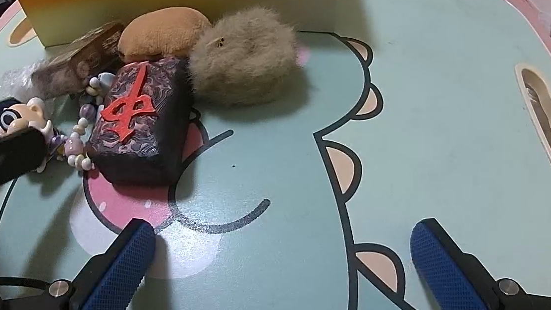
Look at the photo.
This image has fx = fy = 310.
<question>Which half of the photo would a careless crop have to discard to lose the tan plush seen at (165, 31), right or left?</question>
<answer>left</answer>
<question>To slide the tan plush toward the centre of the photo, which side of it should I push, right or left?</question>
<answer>left</answer>
